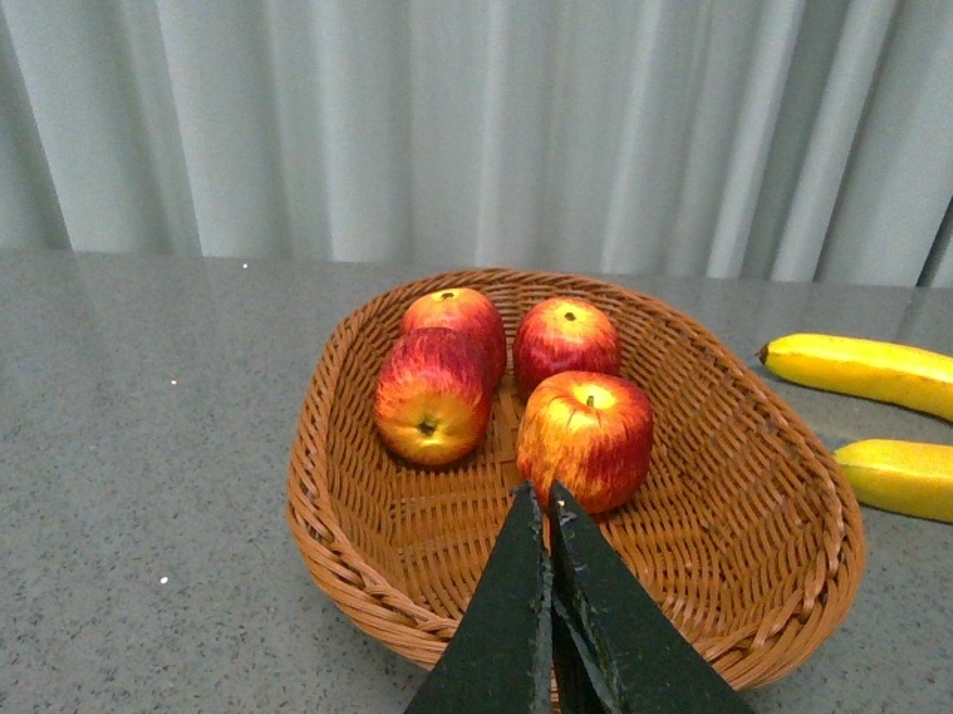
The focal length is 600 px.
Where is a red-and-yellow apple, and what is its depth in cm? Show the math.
Location: (584, 438)
Edge pixels: (518, 430), (650, 452)
Span in pixels = √((650 - 518)² + (452 - 430)²) = 134 px
Actual span ≈ 6.4 cm
Distance = focal length × actual span / span in pixels = 600 × 6.4 / 134 = 28.7 cm
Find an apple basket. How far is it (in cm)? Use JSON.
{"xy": [739, 534], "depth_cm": 27.9}
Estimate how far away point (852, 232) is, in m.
0.664
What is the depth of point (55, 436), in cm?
37.0
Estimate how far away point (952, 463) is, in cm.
32.6
